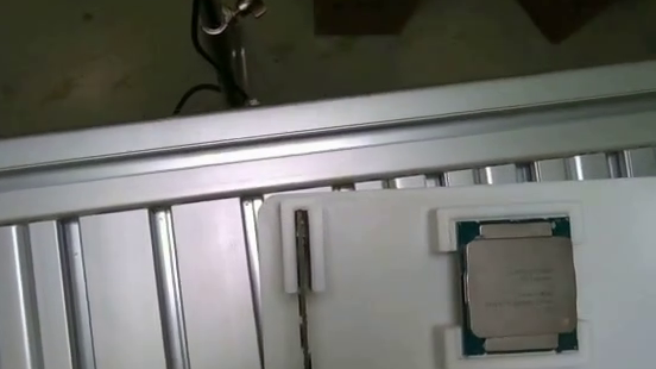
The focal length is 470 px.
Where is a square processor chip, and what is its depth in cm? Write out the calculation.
Pixel: (517, 262)
Endpoints: (515, 220), (520, 351)
Size in the image = sqrt((520 - 515)^2 + (351 - 220)^2) = 131 px
Real size: about 5.1 cm
Distance from the camera = focal length * real size / size in the image = 470 * 5.1 / 131 = 18.3 cm
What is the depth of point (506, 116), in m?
0.20
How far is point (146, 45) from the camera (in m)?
1.09
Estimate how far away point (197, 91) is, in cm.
108.0
